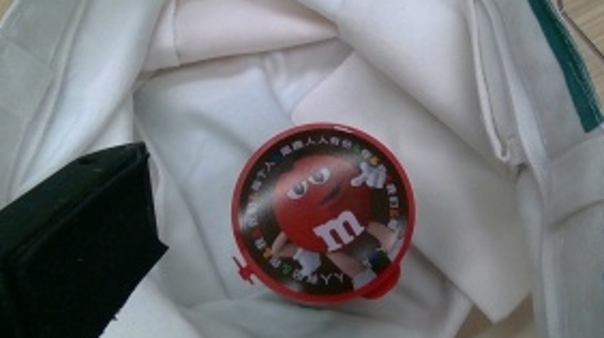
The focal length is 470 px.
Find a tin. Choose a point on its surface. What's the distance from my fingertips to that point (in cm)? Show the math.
Where the fingertips would meet: at (390, 166), depth ≈ 11.2 cm
Tin: at (324, 212), depth ≈ 15.9 cm
Ahead = object depth - fingertip depth = 15.9 - 11.2 = 4.7 cm
Right of the fingertips ≈ -1.8 cm
Down from the fingertips ≈ 1.7 cm
Total distance = √(ahead² + right² + down²) = √(4.7² + (-1.8)² + 1.7²) = 5.3 cm
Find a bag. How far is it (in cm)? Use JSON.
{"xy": [56, 95], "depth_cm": 20.3}
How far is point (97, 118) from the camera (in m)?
0.205
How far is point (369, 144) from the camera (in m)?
0.171
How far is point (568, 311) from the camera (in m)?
0.140
